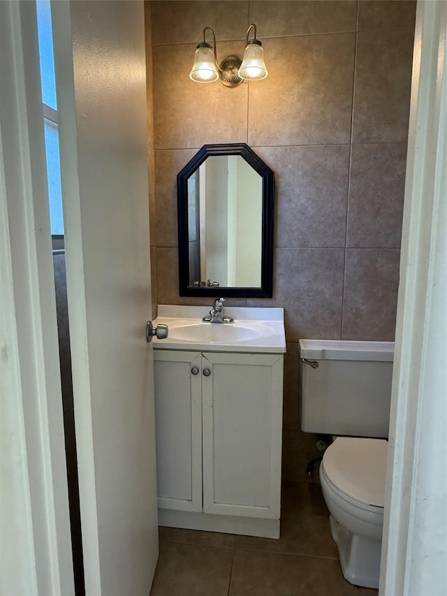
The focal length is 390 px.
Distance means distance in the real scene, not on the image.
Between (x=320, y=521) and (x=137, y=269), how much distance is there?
148cm

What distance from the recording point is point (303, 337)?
194cm

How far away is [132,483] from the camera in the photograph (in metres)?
1.15

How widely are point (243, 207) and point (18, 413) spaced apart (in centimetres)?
144

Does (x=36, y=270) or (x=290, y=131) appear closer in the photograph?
(x=36, y=270)

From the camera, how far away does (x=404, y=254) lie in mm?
687

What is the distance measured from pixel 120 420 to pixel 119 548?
1.13 feet

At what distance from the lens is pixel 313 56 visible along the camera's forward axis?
1740 mm

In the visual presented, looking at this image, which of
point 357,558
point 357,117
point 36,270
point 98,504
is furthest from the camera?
point 357,117

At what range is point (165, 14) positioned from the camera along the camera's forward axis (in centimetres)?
180

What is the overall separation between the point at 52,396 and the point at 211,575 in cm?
124

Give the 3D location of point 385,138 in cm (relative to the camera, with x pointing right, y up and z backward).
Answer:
(73, 72, -175)

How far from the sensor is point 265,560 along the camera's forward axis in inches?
62.8

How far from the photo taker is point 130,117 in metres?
1.07

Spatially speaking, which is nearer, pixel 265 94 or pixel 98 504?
pixel 98 504

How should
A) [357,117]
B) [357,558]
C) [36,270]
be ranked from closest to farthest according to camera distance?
1. [36,270]
2. [357,558]
3. [357,117]

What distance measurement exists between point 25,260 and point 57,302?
31 centimetres

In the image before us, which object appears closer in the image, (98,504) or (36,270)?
(36,270)

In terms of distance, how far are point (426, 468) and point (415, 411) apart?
3.3 inches

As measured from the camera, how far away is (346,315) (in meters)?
1.90

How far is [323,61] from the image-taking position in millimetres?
1737

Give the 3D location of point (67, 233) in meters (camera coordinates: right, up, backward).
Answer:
(-0.31, 0.13, -0.77)

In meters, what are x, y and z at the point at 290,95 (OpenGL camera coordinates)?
(0.31, 0.92, -1.78)
